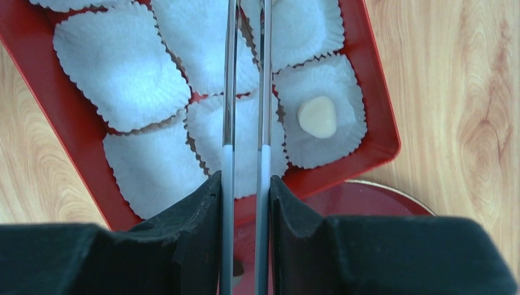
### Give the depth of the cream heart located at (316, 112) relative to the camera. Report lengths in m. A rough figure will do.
About 0.21 metres.

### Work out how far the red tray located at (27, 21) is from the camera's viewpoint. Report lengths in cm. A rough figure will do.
About 17 centimetres.

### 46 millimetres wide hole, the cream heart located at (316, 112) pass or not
Yes.

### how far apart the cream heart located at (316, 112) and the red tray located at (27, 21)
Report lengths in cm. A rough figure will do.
About 21 centimetres.

